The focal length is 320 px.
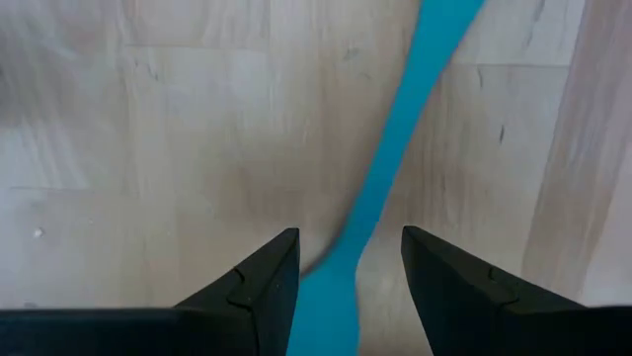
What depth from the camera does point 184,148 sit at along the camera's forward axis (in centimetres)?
10.8

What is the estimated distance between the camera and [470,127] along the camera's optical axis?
104 mm

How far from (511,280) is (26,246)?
159 mm

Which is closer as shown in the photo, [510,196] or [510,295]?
[510,295]

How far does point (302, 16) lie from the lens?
95 mm

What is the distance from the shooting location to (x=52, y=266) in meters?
0.12

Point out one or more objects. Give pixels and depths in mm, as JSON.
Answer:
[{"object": "blue spatula", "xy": [395, 159], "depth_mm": 108}]

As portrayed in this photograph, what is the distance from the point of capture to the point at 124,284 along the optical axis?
123 mm

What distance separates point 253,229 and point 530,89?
104 millimetres

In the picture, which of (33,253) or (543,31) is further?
(33,253)

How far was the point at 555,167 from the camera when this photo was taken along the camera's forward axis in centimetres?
10.8

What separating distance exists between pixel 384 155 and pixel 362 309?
62mm

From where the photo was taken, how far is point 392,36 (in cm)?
9.7

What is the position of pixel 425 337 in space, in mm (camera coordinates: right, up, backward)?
(43, -63, -129)

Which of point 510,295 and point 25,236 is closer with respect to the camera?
point 510,295

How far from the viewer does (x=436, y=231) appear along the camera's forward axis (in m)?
0.12

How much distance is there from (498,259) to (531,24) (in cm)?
8.0

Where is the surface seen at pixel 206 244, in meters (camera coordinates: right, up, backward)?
(-0.041, -0.023, -0.118)
